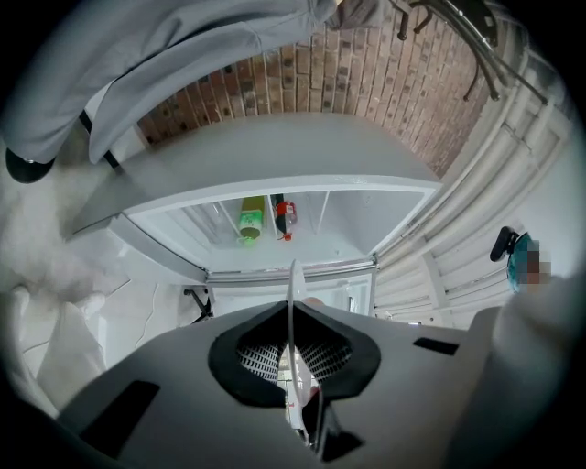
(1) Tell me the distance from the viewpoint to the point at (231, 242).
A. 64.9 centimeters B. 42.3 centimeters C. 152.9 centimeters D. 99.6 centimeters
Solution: A.
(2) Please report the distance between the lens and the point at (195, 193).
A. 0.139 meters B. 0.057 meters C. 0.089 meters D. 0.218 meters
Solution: D.
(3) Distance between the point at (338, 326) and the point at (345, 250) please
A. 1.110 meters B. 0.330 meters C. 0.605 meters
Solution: C.
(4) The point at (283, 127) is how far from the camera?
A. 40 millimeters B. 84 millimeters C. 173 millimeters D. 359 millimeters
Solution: D.
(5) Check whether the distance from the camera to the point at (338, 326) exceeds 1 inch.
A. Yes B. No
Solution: A.
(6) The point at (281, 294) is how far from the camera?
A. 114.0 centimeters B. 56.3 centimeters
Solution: B.
